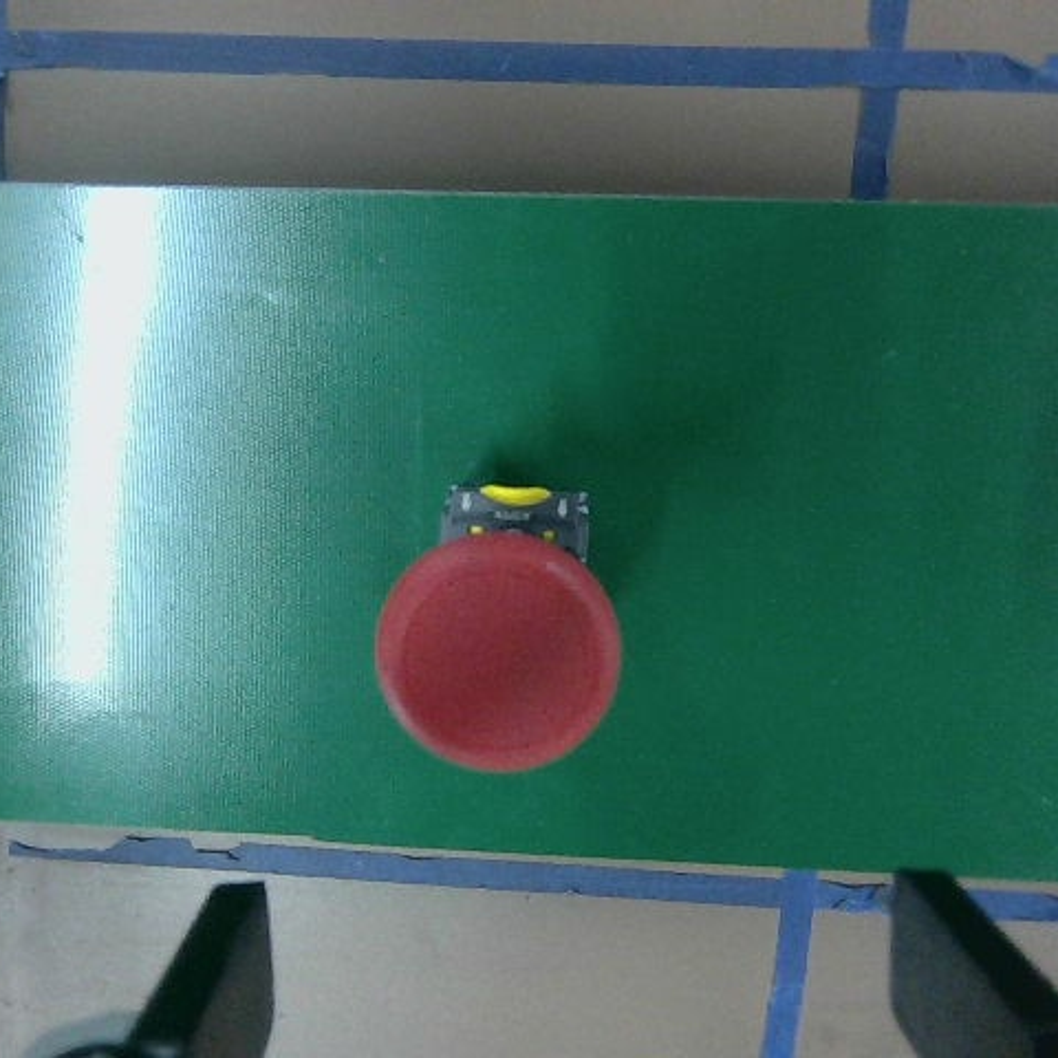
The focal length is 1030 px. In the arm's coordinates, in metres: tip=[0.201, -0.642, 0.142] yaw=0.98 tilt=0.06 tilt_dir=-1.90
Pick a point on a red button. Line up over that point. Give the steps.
Red button: at (497, 633)
Spot straight below the gripper: (570, 733)
Gap right in the image: about -0.013 m
Gap up in the image: about 0.037 m
Image right, in the arm's axes = (cos(yaw), sin(yaw)) = (cos(0.98), sin(0.98)) = (0.557, 0.830)
Image up, in the arm's axes = (-sin(yaw), cos(yaw)) = (-0.830, 0.557)
Move = gap right * image right + gap up * image up = -0.013 * (0.557, 0.830) + 0.037 * (-0.830, 0.557) = (-0.038, 0.010) m
Target = tip + move = (0.201, -0.642) + (-0.038, 0.010) = (0.163, -0.632) m
Length of the move = sqrt((-0.038)^2 + 0.010^2) = 0.039 m
Lined up to begin with (within 0.02 m)? 0.039 >= 0.02, so no
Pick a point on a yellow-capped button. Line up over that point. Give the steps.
Yellow-capped button: at (505, 494)
Spot straight below the gripper: (570, 733)
Gap right in the image: about -0.014 m
Gap up in the image: about 0.057 m
Image right, in the arm's axes = (cos(yaw), sin(yaw)) = (cos(0.98), sin(0.98)) = (0.557, 0.830)
Image up, in the arm's axes = (-sin(yaw), cos(yaw)) = (-0.830, 0.557)
Move = gap right * image right + gap up * image up = -0.014 * (0.557, 0.830) + 0.057 * (-0.830, 0.557) = (-0.055, 0.020) m
Target = tip + move = (0.201, -0.642) + (-0.055, 0.020) = (0.146, -0.622) m
Length of the move = sqrt((-0.055)^2 + 0.020^2) = 0.059 m
Lined up to begin with (within 0.02 m)? 0.059 >= 0.02, so no
